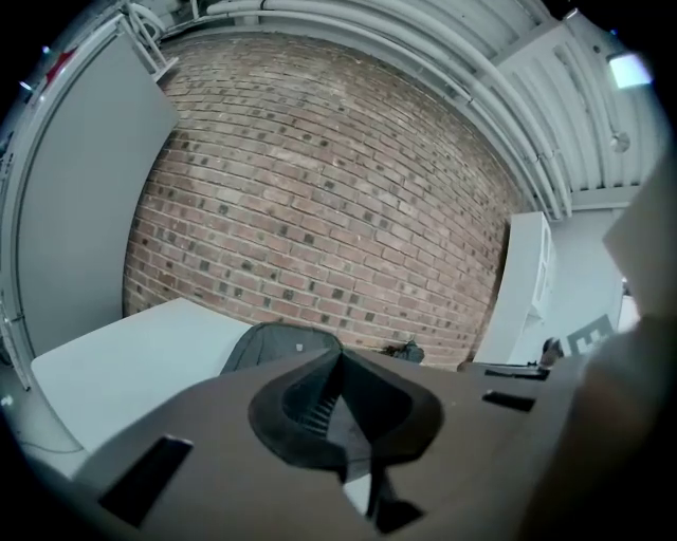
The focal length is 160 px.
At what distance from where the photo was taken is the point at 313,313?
649mm

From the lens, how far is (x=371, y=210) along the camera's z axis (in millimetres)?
659

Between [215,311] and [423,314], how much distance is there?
992 mm

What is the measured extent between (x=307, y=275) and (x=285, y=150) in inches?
21.00

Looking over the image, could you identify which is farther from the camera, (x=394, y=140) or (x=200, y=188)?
(x=394, y=140)

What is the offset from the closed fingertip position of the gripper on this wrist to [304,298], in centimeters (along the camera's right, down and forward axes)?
(-14.6, 6.3, 52.4)

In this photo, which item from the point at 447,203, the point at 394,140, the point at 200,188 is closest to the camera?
the point at 200,188

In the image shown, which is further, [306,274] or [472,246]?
[472,246]

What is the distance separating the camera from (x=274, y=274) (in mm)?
600

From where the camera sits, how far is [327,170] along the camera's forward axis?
0.601 m

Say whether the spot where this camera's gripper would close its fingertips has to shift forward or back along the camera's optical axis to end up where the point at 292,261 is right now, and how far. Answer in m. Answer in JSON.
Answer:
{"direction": "forward", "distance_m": 0.501}

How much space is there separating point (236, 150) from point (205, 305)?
66.7 cm

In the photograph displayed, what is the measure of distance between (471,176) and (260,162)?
1.234 meters

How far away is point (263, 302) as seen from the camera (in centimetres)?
60.1

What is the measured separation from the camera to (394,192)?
0.673 m

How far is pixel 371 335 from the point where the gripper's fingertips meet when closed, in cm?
68.0

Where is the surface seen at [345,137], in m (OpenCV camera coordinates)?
(0.032, -0.598, 0.600)

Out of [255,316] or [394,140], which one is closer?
[255,316]

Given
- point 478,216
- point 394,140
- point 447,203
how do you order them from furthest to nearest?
point 478,216
point 447,203
point 394,140

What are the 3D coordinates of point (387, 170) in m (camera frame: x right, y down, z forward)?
(0.230, -0.464, 0.657)

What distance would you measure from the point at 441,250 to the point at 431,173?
0.423 meters

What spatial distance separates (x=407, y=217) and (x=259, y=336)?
0.765m

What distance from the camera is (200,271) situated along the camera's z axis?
0.531m

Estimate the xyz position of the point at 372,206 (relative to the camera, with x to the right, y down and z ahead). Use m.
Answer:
(0.150, -0.276, 0.658)

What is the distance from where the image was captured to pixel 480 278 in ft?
2.859

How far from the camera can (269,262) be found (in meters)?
0.591

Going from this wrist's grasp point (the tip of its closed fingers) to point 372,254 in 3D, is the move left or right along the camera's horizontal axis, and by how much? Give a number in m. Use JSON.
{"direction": "right", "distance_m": 0.142}
